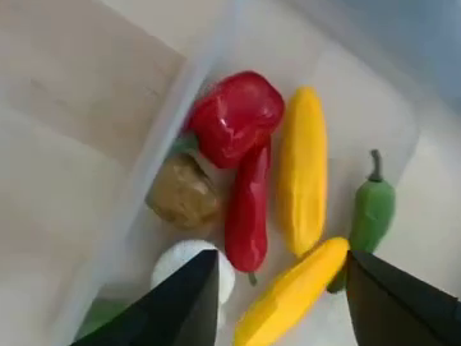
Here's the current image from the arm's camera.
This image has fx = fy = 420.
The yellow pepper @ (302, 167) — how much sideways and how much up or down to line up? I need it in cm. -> 0.8 to the right and 1.3 up
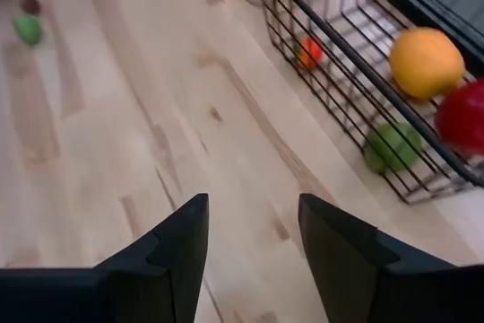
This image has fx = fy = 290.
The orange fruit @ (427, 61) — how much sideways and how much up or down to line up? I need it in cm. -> 17.5 to the right and 4.6 up
